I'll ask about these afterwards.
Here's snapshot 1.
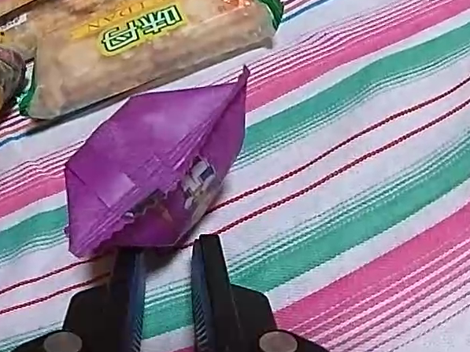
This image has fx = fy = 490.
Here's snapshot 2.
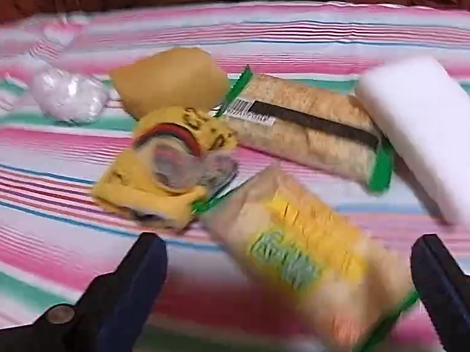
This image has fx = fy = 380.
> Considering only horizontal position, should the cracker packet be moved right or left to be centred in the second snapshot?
Left.
